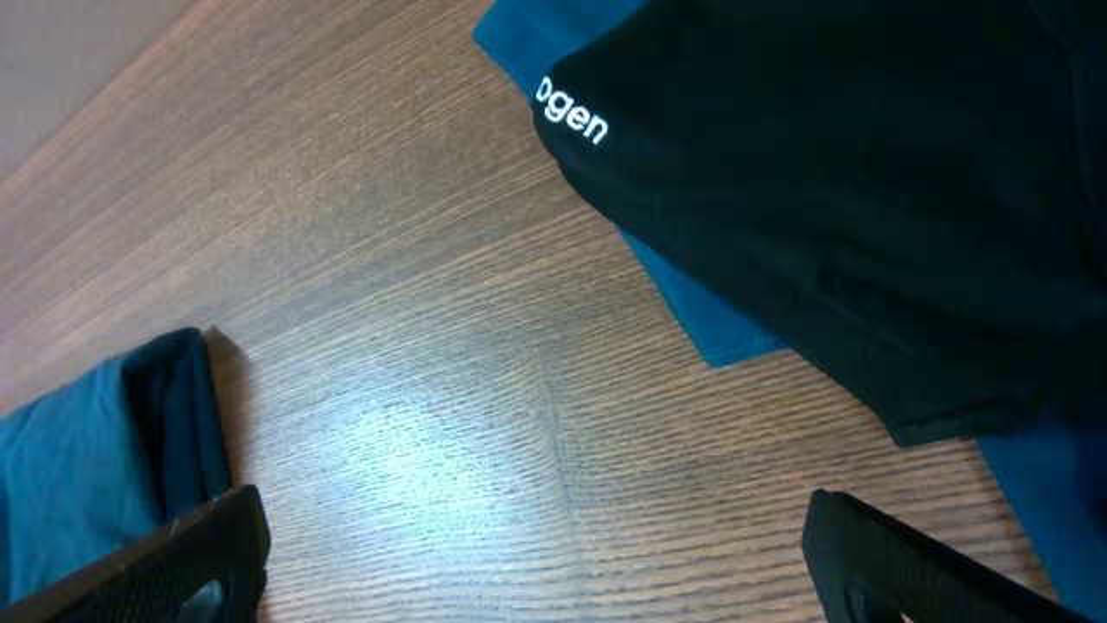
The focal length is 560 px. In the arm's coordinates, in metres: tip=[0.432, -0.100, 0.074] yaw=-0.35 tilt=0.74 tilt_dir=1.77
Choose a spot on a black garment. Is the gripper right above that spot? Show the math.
Black garment: pixel (865, 173)
Spot straight below the gripper: (667, 472)
Gap right in the picture ≈ 0.057 m
Gap up in the picture ≈ 0.076 m
Picture right, in the arm's axes = (cos(yaw), sin(yaw)) = (cos(-0.35), sin(-0.35)) = (0.939, -0.343)
Picture up, in the arm's axes = (-sin(yaw), cos(yaw)) = (0.343, 0.939)
Move = gap right * picture right + gap up * picture up = 0.057 * (0.939, -0.343) + 0.076 * (0.343, 0.939) = (0.080, 0.052) m
Target = tip + move = (0.432, -0.100) + (0.080, 0.052) = (0.512, -0.048) m
Length of the move = sqrt(0.080^2 + 0.052^2) = 0.095 m
Lined up (within 0.02 m)? 0.095 >= 0.02, so no
